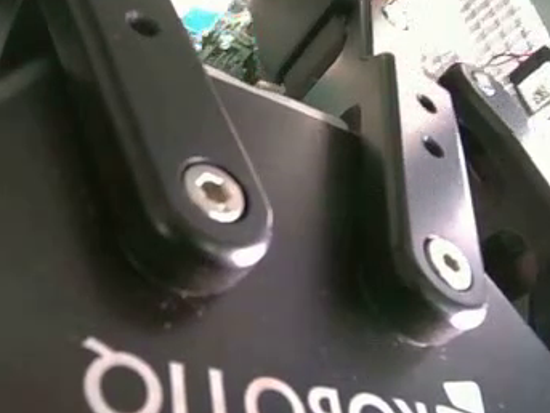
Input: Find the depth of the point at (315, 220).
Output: approx. 9.4 cm
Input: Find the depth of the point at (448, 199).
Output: approx. 10.4 cm
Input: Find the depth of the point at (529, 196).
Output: approx. 13.4 cm
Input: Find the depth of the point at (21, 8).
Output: approx. 9.8 cm
